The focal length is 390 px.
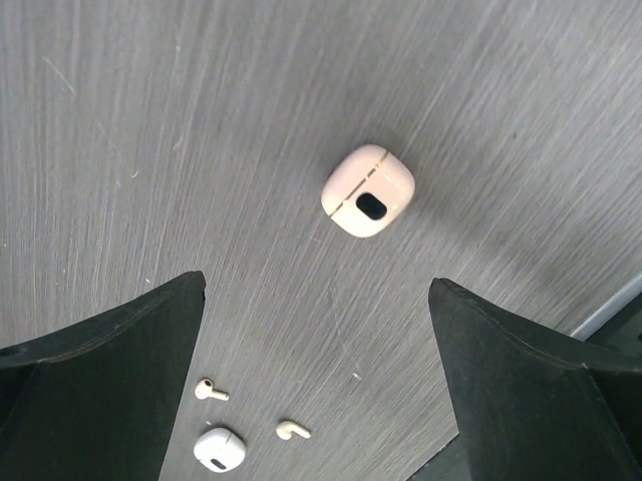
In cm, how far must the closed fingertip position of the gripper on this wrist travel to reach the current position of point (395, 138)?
11.8

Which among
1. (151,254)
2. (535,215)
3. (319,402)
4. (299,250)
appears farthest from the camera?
(319,402)

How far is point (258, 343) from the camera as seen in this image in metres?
0.331

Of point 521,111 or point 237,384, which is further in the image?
point 237,384

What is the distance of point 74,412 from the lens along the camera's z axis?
73mm

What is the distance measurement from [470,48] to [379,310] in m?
0.174

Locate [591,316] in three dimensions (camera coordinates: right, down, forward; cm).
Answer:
(16.9, 4.8, 24.4)

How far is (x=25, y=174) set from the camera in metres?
0.315

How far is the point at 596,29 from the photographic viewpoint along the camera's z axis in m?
0.182

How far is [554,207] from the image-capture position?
0.222 metres

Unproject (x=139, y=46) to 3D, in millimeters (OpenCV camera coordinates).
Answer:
(-114, -121, 242)

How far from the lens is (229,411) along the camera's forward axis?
15.09 inches

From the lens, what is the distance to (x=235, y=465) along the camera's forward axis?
15.25 inches

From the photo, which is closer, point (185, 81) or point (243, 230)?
point (185, 81)

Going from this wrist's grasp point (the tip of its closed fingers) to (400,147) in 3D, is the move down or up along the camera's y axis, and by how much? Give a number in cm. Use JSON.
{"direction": "up", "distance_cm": 7.2}

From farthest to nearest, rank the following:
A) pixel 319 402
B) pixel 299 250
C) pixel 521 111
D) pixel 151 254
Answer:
pixel 319 402 → pixel 151 254 → pixel 299 250 → pixel 521 111

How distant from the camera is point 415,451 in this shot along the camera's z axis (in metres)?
0.340

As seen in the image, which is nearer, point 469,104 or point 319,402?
point 469,104

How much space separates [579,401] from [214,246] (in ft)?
0.872

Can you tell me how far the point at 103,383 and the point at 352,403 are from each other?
11.17 inches

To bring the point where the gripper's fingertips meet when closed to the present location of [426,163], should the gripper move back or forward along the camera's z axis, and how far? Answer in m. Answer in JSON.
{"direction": "forward", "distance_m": 0.080}

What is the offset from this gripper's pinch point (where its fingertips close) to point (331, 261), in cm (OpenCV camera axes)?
(0.9, -0.3, 12.6)

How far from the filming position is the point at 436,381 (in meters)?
0.299

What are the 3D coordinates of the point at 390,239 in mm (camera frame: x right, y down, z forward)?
(44, 0, 257)

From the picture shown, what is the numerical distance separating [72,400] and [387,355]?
254 mm

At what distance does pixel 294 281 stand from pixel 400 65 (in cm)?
16.2

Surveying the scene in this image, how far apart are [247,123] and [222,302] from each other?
0.148 metres
